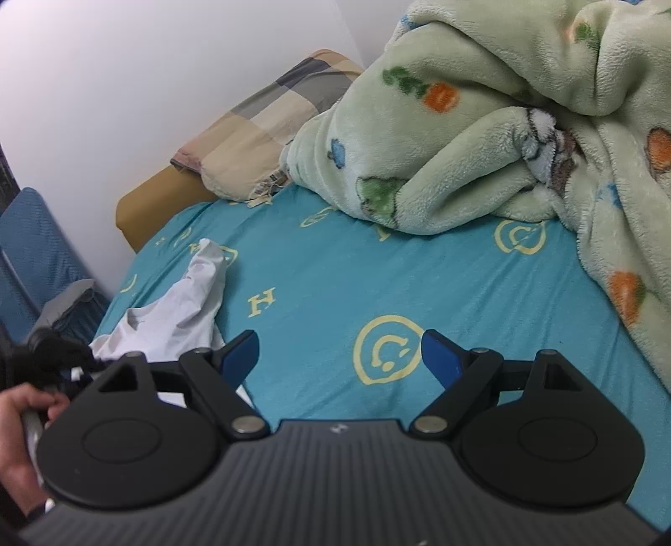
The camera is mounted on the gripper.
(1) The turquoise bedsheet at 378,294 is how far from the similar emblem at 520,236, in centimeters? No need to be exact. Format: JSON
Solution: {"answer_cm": 18}
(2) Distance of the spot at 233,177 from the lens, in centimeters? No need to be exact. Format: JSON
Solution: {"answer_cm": 79}
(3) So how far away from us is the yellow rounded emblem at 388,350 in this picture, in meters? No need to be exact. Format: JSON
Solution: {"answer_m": 0.28}
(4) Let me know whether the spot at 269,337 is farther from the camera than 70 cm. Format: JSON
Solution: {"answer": false}
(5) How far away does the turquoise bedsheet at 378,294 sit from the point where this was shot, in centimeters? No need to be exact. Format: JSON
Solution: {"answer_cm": 35}
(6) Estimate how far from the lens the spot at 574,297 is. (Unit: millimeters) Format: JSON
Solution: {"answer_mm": 229}
